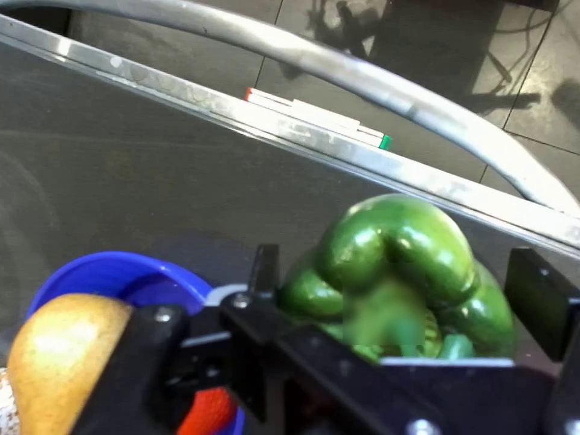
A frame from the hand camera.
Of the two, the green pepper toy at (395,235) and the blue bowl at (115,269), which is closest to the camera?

the green pepper toy

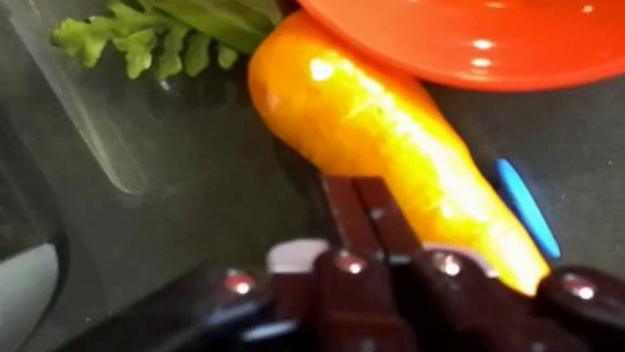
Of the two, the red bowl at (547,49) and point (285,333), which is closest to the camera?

point (285,333)

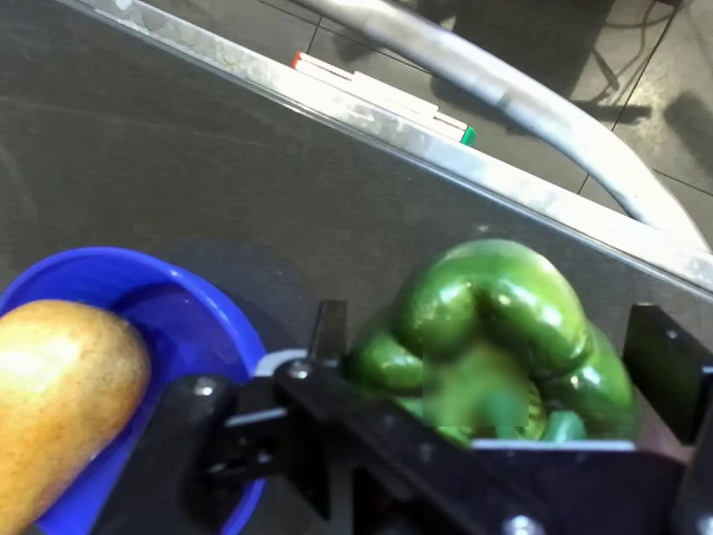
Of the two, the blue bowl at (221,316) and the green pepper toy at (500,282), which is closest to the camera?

the green pepper toy

